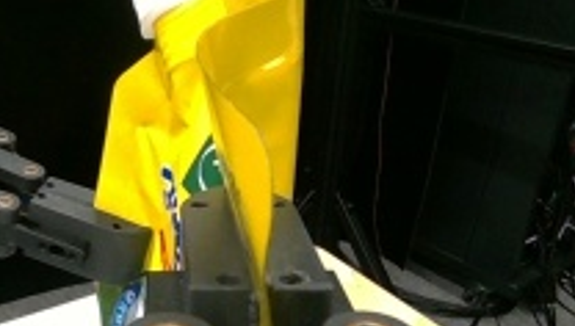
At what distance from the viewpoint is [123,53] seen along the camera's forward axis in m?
1.230

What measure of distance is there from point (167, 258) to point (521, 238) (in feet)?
4.957

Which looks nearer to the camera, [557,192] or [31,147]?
[31,147]

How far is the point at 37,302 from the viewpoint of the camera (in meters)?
1.377

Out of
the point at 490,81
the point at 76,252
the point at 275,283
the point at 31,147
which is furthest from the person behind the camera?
the point at 490,81

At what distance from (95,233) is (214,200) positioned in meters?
0.083

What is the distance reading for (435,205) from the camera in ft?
5.621

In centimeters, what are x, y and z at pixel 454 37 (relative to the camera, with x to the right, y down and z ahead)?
(30.0, -23.1, 119.4)

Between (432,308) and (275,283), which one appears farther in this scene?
(432,308)

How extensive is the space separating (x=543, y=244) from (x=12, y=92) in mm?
1351

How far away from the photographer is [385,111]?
1.515 meters

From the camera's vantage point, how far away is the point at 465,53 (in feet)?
5.155

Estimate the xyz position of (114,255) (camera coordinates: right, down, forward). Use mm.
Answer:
(-55, 29, 184)

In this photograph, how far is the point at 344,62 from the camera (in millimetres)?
1380

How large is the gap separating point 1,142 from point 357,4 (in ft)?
3.989

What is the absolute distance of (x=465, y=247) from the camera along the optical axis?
5.494 feet

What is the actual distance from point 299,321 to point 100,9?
3.922 feet

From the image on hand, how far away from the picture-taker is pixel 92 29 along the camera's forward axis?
45.96 inches

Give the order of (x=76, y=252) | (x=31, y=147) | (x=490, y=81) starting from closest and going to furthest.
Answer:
1. (x=76, y=252)
2. (x=31, y=147)
3. (x=490, y=81)

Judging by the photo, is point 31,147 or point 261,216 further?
point 31,147

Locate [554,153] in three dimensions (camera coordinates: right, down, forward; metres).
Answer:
(0.614, -0.019, 1.544)

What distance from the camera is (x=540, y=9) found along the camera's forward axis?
1.420m

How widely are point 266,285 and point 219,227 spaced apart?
0.060ft
